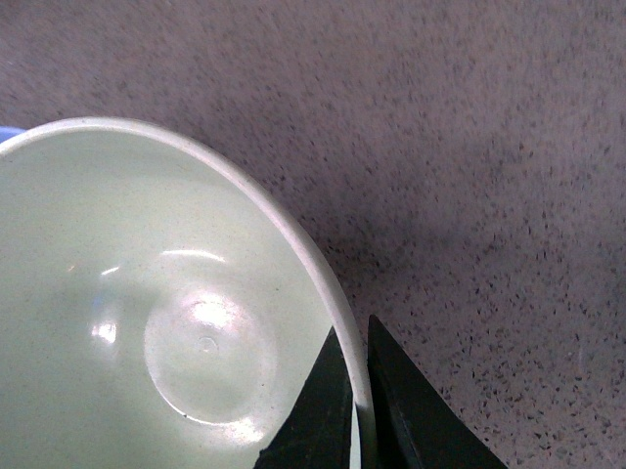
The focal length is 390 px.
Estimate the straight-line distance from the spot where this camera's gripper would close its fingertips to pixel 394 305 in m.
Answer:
0.100

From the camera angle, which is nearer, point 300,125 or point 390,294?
point 390,294

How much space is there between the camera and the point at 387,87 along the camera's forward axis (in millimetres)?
224

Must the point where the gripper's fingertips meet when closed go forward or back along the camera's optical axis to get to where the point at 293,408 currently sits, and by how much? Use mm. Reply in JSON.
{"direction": "back", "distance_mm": 34}

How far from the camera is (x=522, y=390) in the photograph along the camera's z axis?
0.175 metres

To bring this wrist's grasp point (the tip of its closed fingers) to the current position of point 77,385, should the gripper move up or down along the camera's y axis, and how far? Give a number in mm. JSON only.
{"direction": "down", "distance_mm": 31}

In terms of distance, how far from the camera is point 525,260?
18.9 centimetres

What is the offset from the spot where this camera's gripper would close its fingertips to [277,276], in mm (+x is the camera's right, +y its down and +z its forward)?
(-19, -11, 23)

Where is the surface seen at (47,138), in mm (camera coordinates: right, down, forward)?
(-61, -23, 88)

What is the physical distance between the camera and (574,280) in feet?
0.598

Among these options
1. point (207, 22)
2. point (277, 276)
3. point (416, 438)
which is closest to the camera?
point (416, 438)

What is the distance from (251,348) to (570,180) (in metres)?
0.175

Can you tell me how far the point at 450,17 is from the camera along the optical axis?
228 mm

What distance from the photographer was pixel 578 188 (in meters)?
0.192

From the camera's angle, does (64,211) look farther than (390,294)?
No

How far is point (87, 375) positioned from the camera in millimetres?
143

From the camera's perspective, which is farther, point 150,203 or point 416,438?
point 150,203

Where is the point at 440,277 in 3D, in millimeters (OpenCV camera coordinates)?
(63, 19, 193)

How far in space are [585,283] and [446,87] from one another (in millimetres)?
124

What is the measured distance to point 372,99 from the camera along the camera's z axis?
0.224m

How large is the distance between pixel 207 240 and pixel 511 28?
0.210 meters

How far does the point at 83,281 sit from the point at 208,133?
128 millimetres

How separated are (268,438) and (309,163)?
14.3cm

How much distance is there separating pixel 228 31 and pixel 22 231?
0.191m

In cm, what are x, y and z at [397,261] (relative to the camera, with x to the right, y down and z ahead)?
(4.3, 1.1, 19.9)

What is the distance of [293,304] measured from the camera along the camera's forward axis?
0.403ft

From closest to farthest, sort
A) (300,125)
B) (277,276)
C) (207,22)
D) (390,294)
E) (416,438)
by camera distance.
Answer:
(416,438) < (277,276) < (390,294) < (300,125) < (207,22)
